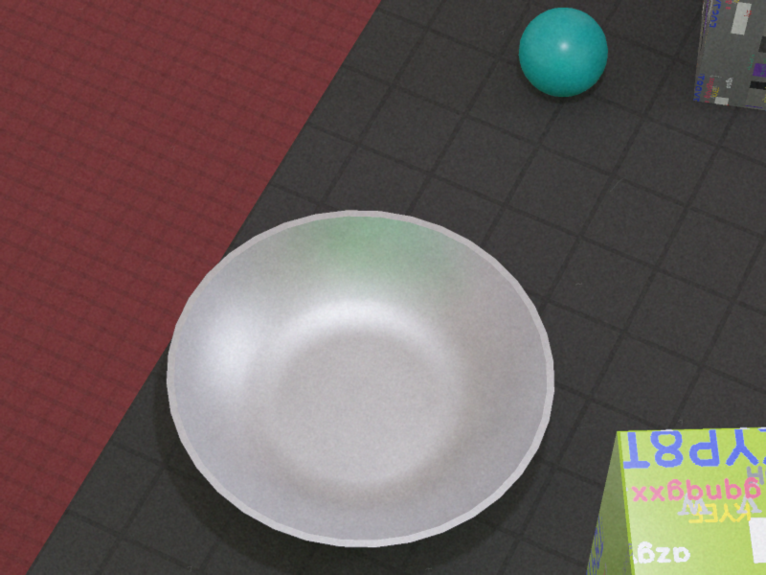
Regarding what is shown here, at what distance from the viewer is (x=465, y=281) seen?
3.579ft

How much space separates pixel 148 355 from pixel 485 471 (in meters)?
1.019

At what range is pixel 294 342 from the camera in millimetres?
1095

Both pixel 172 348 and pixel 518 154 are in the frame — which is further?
pixel 518 154

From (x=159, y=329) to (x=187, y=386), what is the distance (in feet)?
3.295

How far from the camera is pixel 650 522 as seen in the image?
28.17 inches

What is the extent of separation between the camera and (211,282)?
107.4cm

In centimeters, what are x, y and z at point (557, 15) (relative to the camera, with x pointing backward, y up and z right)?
(-114.6, 12.0, 7.7)

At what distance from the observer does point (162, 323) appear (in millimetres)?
2059

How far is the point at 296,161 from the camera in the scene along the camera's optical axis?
3.767ft

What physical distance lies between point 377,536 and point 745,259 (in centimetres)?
22.0

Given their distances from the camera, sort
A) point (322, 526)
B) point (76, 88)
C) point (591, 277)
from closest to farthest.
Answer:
point (322, 526), point (591, 277), point (76, 88)

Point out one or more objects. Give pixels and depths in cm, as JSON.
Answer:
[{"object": "bowl", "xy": [360, 379], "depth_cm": 108.6}]

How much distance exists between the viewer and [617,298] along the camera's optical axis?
3.659 feet

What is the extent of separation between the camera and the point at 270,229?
1.088 metres

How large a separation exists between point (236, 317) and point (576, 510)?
163mm

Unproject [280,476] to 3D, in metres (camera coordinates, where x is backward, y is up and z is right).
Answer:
(-1.059, -0.077, -0.042)

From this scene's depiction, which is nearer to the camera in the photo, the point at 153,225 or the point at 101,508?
the point at 101,508
